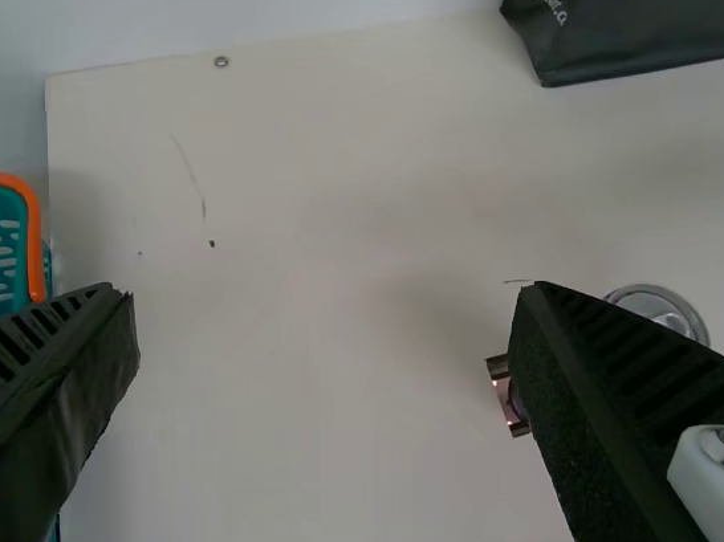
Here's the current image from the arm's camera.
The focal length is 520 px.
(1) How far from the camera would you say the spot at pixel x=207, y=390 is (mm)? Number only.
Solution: 382
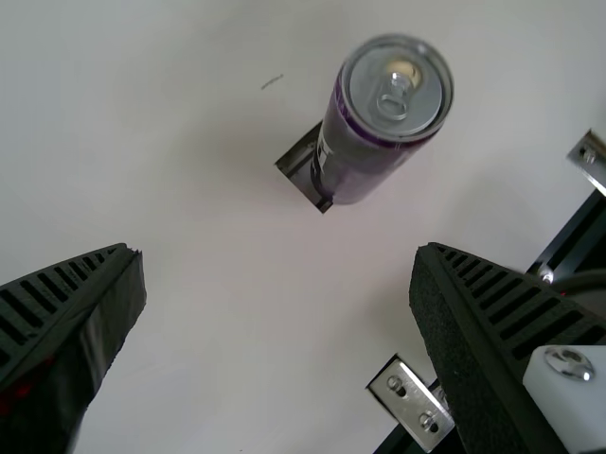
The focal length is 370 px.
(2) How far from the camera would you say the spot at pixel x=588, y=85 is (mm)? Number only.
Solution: 352
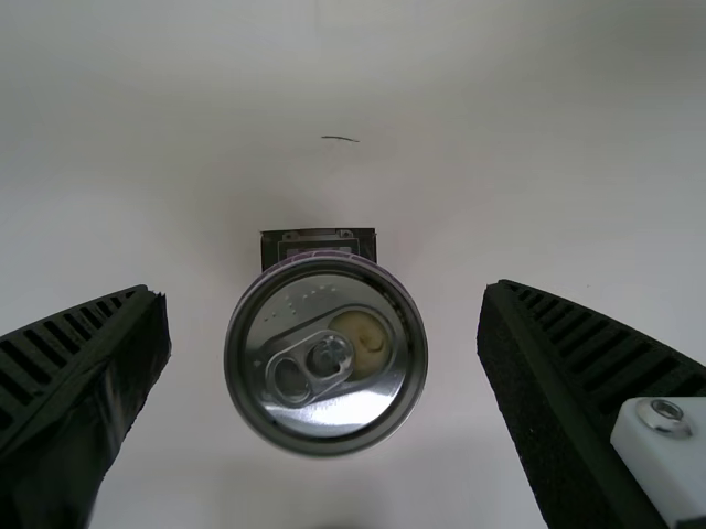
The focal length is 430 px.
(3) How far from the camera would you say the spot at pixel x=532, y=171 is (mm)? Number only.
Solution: 277
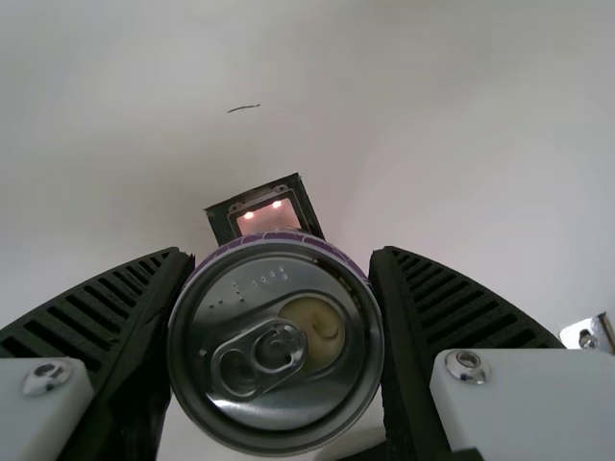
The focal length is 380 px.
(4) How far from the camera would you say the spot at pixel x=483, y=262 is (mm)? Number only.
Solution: 267
